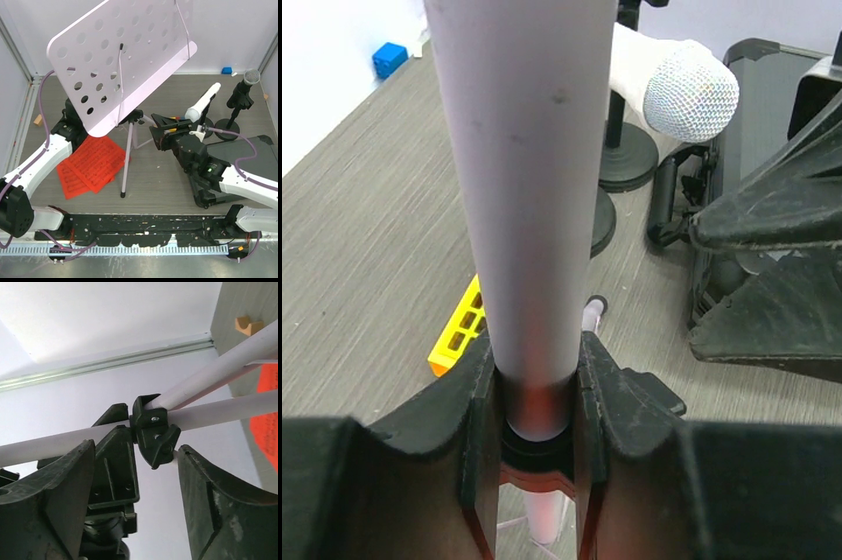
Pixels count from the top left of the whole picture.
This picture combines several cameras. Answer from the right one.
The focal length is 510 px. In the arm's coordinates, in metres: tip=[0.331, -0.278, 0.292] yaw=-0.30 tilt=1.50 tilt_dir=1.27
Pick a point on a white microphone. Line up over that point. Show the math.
White microphone: pixel (673, 84)
Going straight down, the gripper lands at: (554, 525)
Gap right in the image: about 0.069 m
Gap up in the image: about 0.154 m
Image right, in the arm's axes = (cos(yaw), sin(yaw)) = (cos(-0.30), sin(-0.30)) = (0.955, -0.296)
Image up, in the arm's axes = (-sin(yaw), cos(yaw)) = (0.296, 0.955)
Move = gap right * image right + gap up * image up = 0.069 * (0.955, -0.296) + 0.154 * (0.296, 0.955) = (0.111, 0.127) m
New position = tip + move = (0.331, -0.278) + (0.111, 0.127) = (0.442, -0.151) m
Distance to move = sqrt(0.111^2 + 0.127^2) = 0.169 m
Lined up before the move (within 0.02 m)? 0.169 >= 0.02, so no
